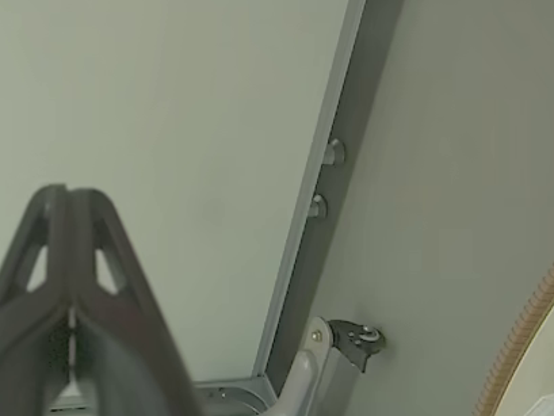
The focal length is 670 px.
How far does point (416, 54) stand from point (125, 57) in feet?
1.070

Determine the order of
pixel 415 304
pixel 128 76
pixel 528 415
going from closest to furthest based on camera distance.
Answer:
pixel 528 415 < pixel 128 76 < pixel 415 304

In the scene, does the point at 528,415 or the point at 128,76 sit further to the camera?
the point at 128,76

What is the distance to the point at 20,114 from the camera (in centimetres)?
70.7

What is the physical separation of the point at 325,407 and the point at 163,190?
16.98 inches

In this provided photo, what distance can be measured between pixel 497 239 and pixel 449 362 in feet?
0.512

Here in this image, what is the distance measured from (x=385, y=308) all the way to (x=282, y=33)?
36.5 centimetres

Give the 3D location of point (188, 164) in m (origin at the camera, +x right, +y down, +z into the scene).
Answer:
(-0.103, -0.052, 0.828)

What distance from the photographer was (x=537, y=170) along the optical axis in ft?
2.249

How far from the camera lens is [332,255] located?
1.017 meters

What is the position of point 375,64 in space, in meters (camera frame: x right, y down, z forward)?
(0.116, -0.177, 0.888)

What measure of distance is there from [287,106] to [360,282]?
0.267m

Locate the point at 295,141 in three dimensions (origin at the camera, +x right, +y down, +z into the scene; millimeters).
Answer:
(22, -81, 864)

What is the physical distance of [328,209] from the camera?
1013mm

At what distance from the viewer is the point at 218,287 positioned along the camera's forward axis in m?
0.968

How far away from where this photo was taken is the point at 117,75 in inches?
28.51

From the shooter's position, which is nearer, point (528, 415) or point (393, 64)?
point (528, 415)

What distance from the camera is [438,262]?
32.20 inches

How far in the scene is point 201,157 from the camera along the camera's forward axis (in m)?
0.829

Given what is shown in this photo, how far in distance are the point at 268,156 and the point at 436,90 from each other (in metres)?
0.197

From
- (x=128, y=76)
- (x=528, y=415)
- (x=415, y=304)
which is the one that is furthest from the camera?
(x=415, y=304)

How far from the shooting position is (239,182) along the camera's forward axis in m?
0.870

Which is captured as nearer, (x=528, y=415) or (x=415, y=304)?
(x=528, y=415)
